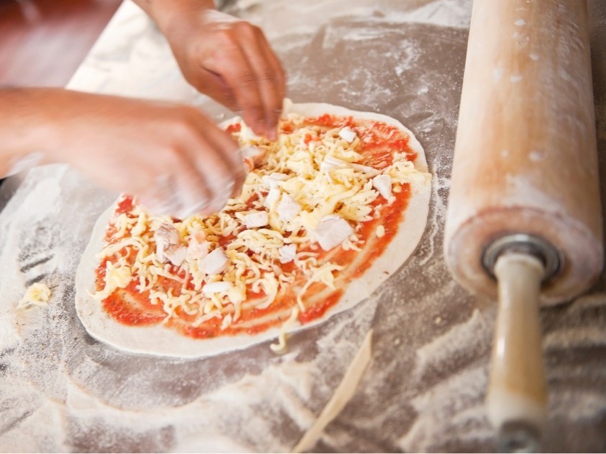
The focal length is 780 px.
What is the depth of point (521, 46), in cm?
52.8
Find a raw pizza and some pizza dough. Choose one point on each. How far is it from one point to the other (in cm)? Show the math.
Raw pizza: at (261, 241), depth ≈ 61.1 cm
Pizza dough: at (238, 341), depth ≈ 56.6 cm
Offset in the image plane ≈ 7.3 cm
Depth offset = 61.1 − 56.6 = 4.5 cm
Straight-line distance = √(offset in the image plane² + depth offset²) = √(7.3² + 4.5²) = 8.6 cm
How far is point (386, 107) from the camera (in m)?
0.700
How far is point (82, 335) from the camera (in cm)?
62.4
